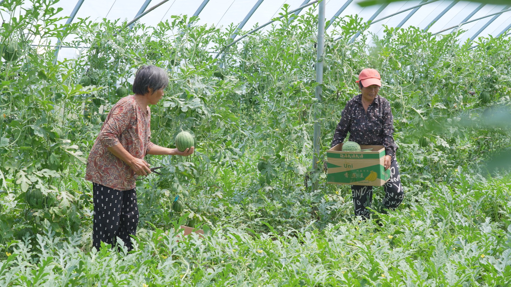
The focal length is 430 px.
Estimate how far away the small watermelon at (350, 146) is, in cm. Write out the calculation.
Edges: (341, 147), (360, 148)
Real size ~ 15.0 cm
Apparent size = sqrt((360 - 341)**2 + (148 - 147)**2) = 19 px
Distance from the camera = focal length * real size / apparent size = 430 * 15.0 / 19 = 339.5 cm
